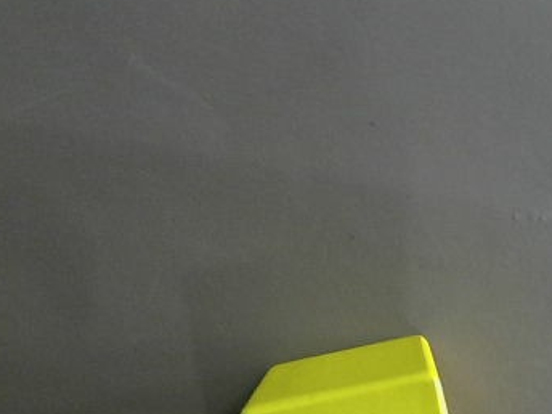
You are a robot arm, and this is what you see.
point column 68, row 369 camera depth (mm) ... 243
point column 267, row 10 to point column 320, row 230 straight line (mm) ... 70
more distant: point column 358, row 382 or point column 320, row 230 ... point column 320, row 230
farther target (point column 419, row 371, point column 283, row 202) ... point column 283, row 202
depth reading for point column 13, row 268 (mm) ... 245
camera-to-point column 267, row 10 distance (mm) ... 233
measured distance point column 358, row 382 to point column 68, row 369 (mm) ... 102
